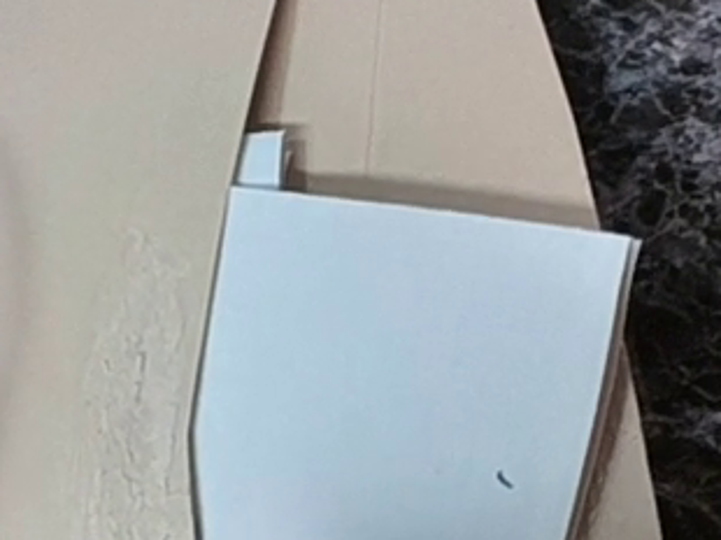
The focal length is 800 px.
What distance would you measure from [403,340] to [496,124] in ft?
0.128

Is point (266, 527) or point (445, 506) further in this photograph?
point (266, 527)

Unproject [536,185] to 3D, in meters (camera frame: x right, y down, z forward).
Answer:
(0.026, -0.013, 0.116)

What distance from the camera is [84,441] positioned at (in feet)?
0.493

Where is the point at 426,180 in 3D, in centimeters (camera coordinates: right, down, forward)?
(1.0, -1.4, 12.5)

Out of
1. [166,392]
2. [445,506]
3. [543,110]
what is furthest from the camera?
[166,392]

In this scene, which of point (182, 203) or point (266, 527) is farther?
point (182, 203)

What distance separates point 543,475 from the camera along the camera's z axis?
9.0 centimetres

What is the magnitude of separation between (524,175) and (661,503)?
5.5 cm

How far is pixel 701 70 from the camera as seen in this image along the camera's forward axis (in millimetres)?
116

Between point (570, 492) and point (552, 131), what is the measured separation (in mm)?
55

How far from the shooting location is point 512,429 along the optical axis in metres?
0.093

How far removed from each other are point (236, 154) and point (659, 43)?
74 mm

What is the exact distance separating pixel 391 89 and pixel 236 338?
0.160 ft

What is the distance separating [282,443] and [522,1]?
79 millimetres

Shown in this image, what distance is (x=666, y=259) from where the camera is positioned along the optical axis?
0.117m

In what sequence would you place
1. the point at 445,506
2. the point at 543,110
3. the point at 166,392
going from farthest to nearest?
the point at 166,392 → the point at 543,110 → the point at 445,506

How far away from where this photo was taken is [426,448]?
100 millimetres

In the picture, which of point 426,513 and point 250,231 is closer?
point 426,513

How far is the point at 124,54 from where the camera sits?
153mm

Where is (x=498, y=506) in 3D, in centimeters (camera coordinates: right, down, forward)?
(1.7, 2.8, 9.3)

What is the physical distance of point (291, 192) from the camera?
12.7cm

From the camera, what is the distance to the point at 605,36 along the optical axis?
12.2 cm
